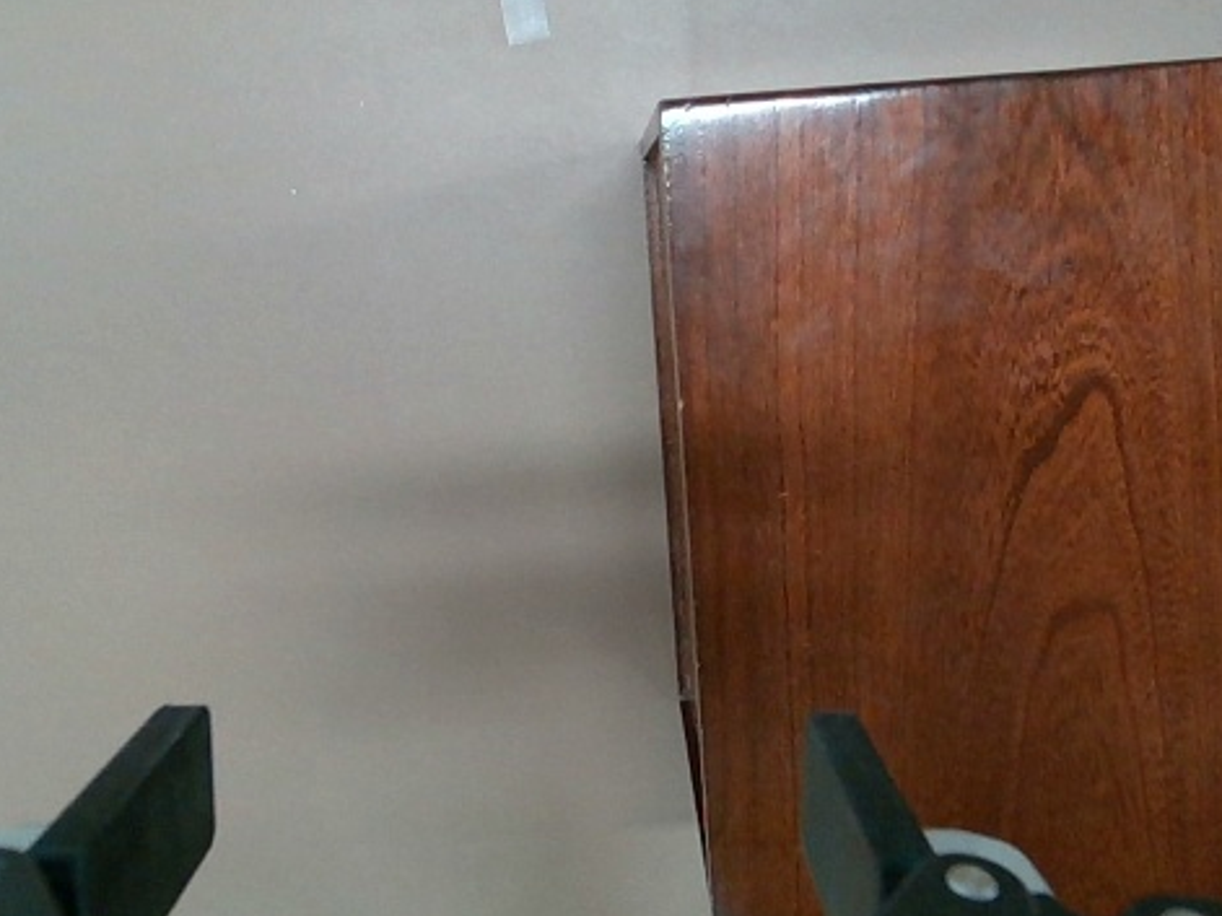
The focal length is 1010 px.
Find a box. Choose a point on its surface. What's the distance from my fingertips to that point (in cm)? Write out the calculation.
Where the fingertips would meet: pixel (510, 734), depth ≈ 16.4 cm
Box: pixel (1018, 473), depth ≈ 38.0 cm
Ahead = object depth - fingertip depth = 38.0 - 16.4 = 21.6 cm
Right of the fingertips ≈ 17.9 cm
Down from the fingertips ≈ -1.7 cm
Distance = sqrt(ahead^2 + right^2 + down^2) = sqrt(21.6^2 + 17.9^2 + (-1.7)^2) = 28.1 cm
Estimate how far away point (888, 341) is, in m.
0.374
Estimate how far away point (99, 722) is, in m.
0.628
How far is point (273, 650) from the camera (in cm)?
61.9
